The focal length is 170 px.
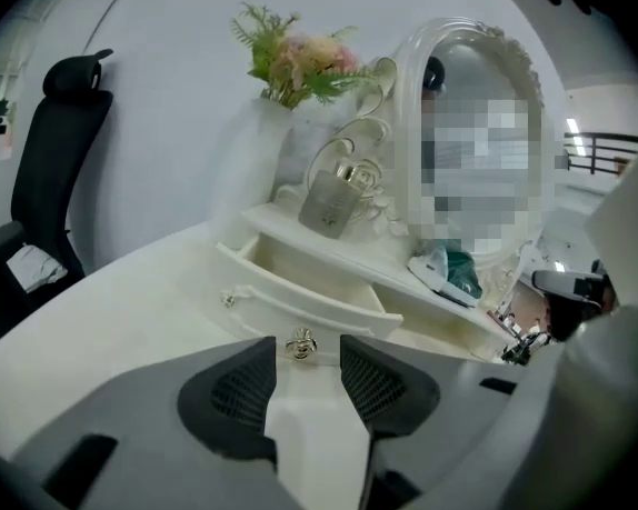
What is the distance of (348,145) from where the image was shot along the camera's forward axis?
0.799 ft

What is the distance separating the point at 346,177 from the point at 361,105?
0.557 feet

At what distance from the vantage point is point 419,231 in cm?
29.5

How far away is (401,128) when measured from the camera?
223 mm

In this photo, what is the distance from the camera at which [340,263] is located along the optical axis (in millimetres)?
173

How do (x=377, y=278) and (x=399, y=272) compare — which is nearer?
(x=377, y=278)

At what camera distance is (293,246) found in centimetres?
16.4

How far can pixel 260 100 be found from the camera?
0.179 m

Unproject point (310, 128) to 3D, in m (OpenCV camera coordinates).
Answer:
(-0.012, -0.233, 0.265)

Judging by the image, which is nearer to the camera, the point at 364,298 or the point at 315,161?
the point at 364,298

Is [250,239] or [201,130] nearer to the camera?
[250,239]

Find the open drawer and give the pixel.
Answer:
(318,306)

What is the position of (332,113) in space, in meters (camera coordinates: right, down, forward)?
(0.029, -0.258, 0.254)

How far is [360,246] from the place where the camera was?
0.271m

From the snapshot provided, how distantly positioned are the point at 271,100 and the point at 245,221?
184 mm

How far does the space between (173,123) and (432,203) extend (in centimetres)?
54.8

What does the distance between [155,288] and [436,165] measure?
47.1 cm

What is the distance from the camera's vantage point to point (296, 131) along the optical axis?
0.873 feet
